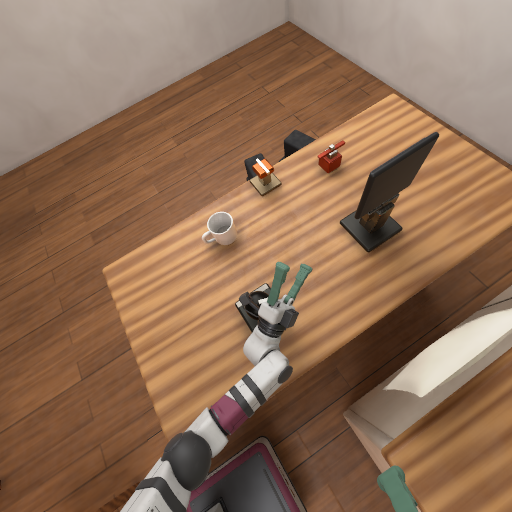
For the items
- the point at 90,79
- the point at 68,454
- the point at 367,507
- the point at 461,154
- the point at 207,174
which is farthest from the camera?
the point at 90,79

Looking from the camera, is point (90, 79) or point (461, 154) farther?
point (90, 79)

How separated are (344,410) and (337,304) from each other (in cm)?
96.4

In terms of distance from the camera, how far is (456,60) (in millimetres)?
1790

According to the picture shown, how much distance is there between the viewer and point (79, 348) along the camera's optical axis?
1.769 meters

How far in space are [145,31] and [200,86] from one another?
1.986ft

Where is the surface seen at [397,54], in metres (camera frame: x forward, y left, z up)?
(2.115, -1.128, 1.606)

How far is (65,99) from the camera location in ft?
7.925

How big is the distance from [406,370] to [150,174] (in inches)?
92.68

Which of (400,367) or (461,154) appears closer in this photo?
(461,154)

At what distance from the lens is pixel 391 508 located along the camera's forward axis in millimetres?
1235

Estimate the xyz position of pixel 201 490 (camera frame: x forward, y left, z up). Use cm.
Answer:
(116.4, 23.9, -102.9)

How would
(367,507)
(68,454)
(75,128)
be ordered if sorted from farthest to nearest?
(75,128) → (68,454) → (367,507)

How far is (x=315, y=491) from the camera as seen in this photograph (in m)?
1.299

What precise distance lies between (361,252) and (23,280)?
2.468m

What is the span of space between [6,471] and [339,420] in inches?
75.74

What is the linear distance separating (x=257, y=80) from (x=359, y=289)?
261.0 cm

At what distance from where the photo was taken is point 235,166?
2.213 meters

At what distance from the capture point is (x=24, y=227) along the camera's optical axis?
227.8 cm

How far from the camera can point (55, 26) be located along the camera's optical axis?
2.043m

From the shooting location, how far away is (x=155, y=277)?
0.899 m

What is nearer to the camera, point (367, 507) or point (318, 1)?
point (367, 507)

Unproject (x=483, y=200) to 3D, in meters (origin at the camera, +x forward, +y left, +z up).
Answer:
(0.841, -0.722, 0.176)
